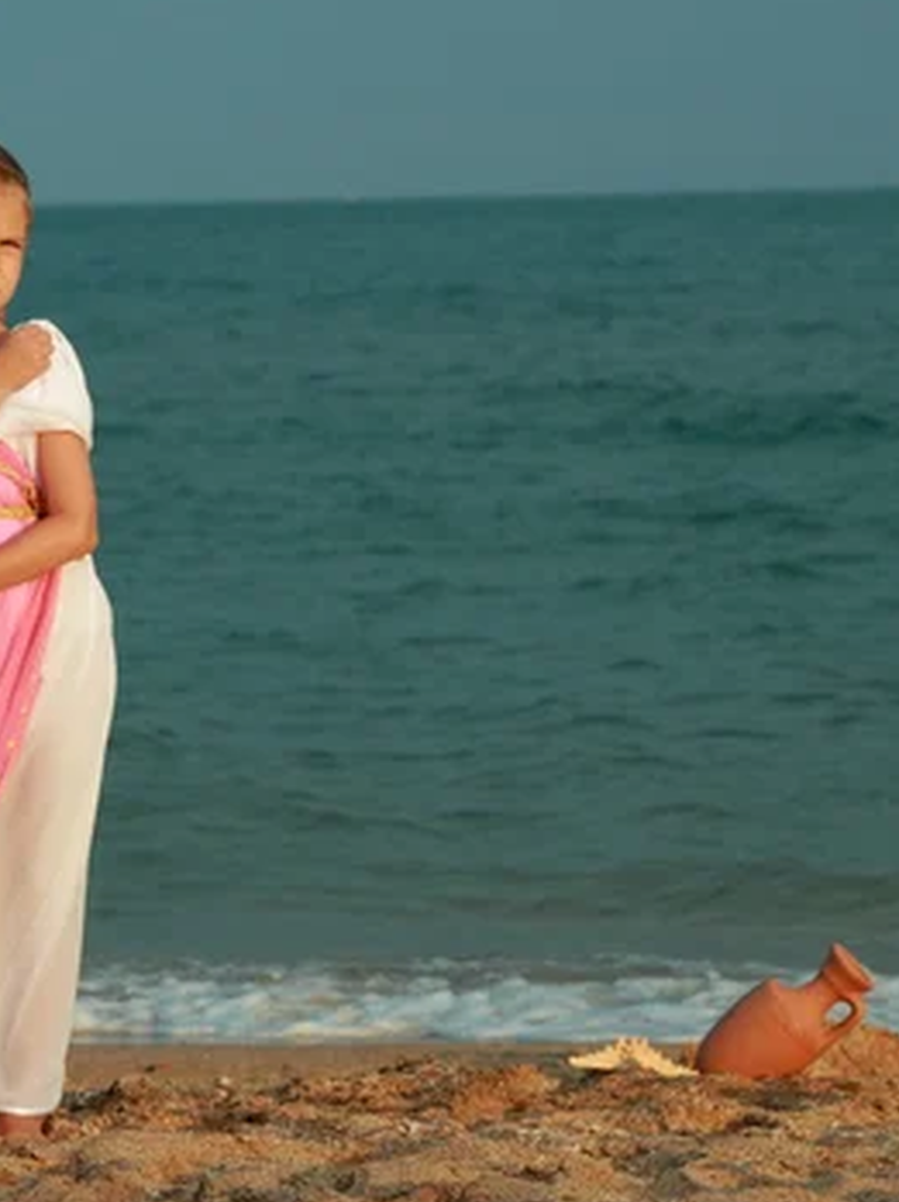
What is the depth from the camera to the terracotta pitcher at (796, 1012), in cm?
584.8
